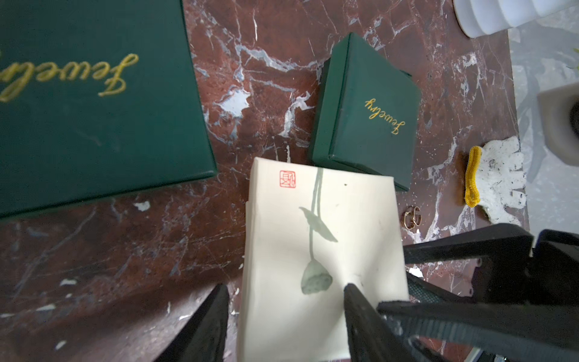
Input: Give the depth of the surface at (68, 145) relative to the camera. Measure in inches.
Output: 2.7 in
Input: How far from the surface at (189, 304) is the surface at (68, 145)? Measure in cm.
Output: 9.4 cm
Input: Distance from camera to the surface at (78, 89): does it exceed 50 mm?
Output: Yes
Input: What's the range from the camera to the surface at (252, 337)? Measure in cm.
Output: 8.3 cm
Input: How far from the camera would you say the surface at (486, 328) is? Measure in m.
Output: 0.072 m
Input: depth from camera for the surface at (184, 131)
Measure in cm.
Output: 8.7 cm
